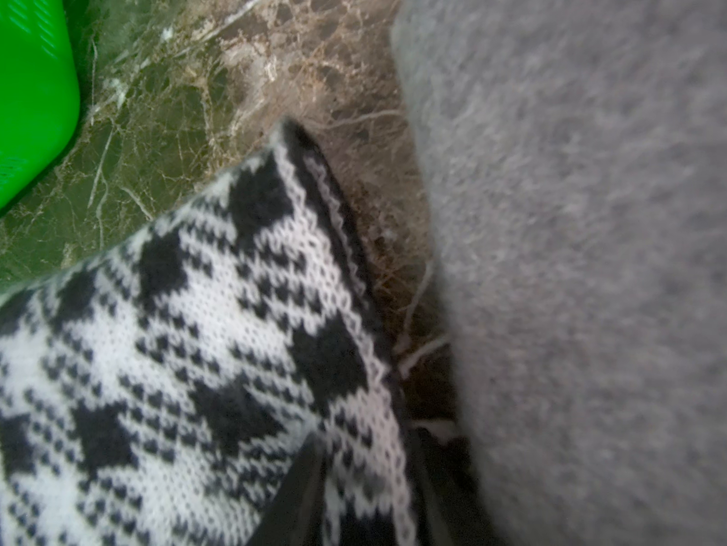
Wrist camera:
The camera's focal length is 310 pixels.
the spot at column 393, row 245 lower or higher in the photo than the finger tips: Higher.
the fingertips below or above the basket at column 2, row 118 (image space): Below.
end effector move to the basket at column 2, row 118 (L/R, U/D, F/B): Left: 0.18 m / up: 0.08 m / forward: 0.10 m.
